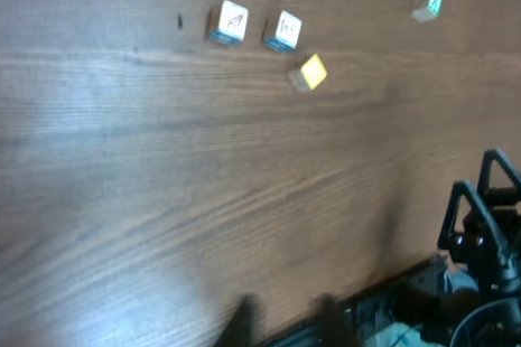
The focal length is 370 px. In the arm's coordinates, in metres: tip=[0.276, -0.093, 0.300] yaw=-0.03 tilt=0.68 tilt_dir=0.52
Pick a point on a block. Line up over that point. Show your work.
Block: at (282, 31)
Spot straight below the gripper: (97, 183)
Error right in the image ≈ 0.191 m
Error up in the image ≈ 0.165 m
Image right, in the arm's axes = (cos(yaw), sin(yaw)) = (cos(-0.03), sin(-0.03)) = (1.000, -0.030)
Image up, in the arm's axes = (-sin(yaw), cos(yaw)) = (0.030, 1.000)
Move = error right × image right + error up × image up = 0.191 × (1.000, -0.030) + 0.165 × (0.030, 1.000) = (0.196, 0.159) m
Goal = tip + move = (0.276, -0.093) + (0.196, 0.159) = (0.472, 0.066) m
Distance to move = √(0.196² + 0.159²) = 0.252 m
Lined up before the move (within 0.02 m)? 0.252 ≥ 0.02, so no
